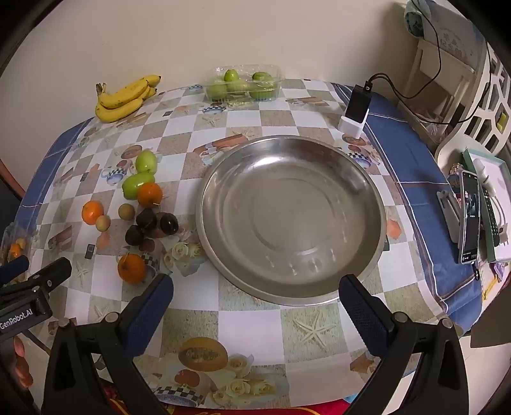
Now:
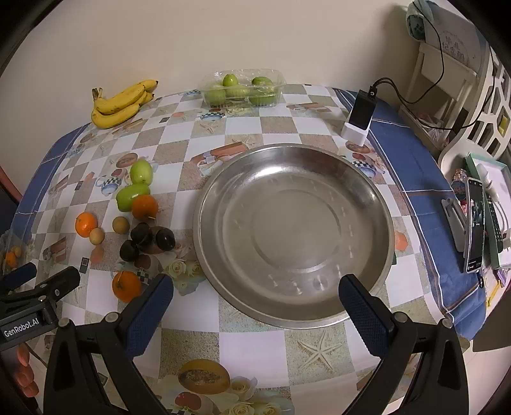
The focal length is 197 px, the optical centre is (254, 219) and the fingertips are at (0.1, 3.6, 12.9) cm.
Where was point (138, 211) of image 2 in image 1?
[143, 198]
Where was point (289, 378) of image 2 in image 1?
[284, 356]
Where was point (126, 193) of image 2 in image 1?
[132, 182]
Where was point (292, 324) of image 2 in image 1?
[287, 301]
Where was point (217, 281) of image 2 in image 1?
[218, 260]
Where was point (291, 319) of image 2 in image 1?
[287, 296]
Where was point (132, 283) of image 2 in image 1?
[137, 264]
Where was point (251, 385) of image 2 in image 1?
[248, 362]
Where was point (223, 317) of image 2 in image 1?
[222, 296]
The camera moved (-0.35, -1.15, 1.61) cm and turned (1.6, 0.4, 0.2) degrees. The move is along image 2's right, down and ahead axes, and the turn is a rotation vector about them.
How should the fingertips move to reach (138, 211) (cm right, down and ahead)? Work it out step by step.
Match in image 1: (143, 198)
Lens distortion: too large to triangulate
Depth: about 22.3 cm
Right of the camera: about -15.1 cm
Down from the camera: about -1.1 cm
From the fingertips = (right, down, depth) - fingertips = (-15.1, -1.1, 22.3) - (0.1, 3.6, 12.9) = (-15.2, -4.7, 9.4) cm
Between the fingers? no
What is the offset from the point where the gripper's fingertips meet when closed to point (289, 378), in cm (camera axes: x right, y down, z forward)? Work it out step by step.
Match in image 1: (284, 356)
Lens distortion: too large to triangulate
Depth: about 14.5 cm
Right of the camera: about 3.4 cm
Down from the camera: about 15.7 cm
From the fingertips = (right, down, depth) - fingertips = (3.4, 15.7, 14.5) - (0.1, 3.6, 12.9) = (3.3, 12.1, 1.6) cm
Between the fingers? no
